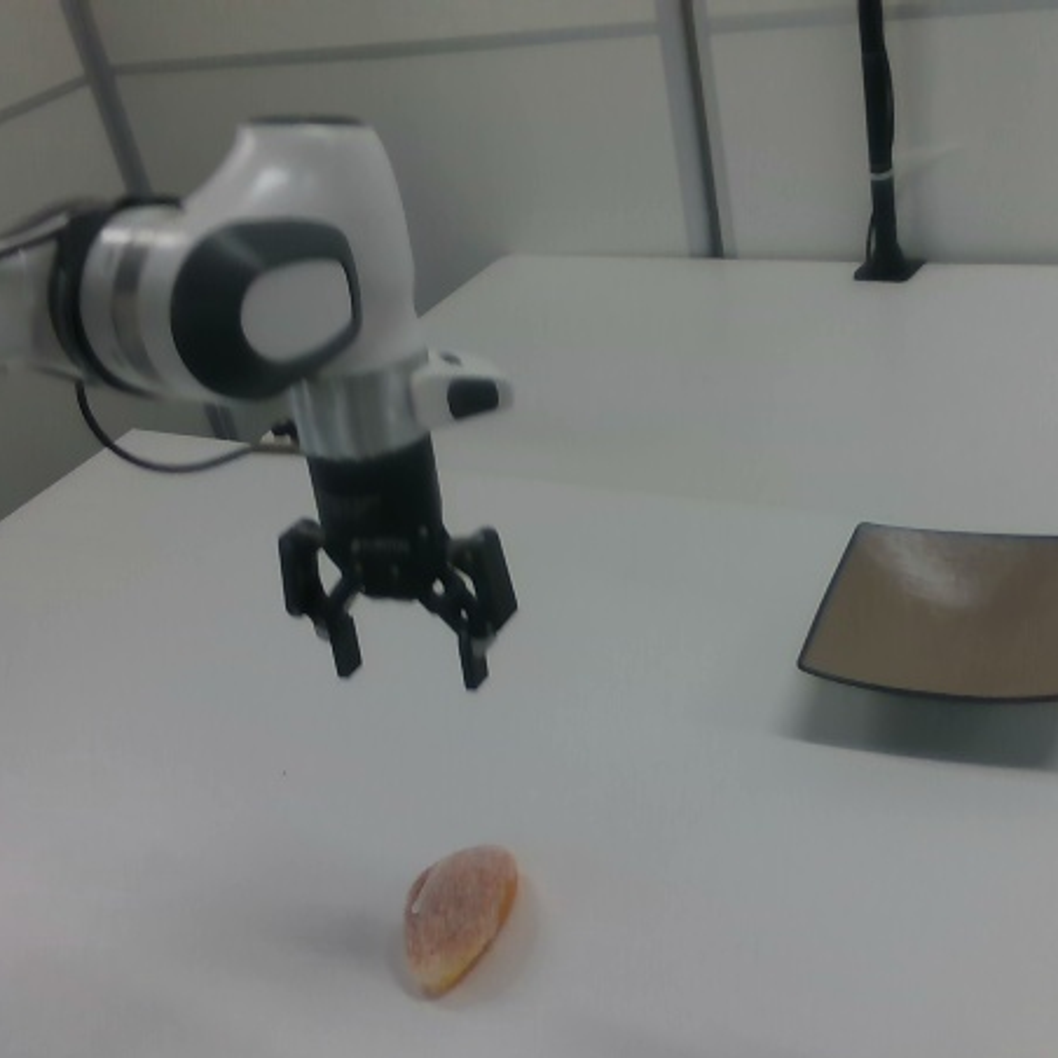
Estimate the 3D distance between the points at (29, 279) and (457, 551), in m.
0.278
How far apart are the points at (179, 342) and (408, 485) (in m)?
0.178
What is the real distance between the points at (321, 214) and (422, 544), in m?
0.208
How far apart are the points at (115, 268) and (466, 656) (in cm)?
31.0
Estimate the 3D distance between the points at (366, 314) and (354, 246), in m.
0.038
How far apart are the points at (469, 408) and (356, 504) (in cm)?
8.6
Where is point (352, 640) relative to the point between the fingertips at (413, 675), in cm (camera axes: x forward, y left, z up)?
1.0, 4.1, 2.2
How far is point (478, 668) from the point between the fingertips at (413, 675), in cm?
5.5
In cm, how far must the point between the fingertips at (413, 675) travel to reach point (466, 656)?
5.5
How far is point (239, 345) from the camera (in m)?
0.693
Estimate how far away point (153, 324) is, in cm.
69.1
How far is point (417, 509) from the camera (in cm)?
83.5
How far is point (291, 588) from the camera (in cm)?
90.0
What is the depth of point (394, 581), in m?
0.869
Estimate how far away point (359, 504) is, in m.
0.821
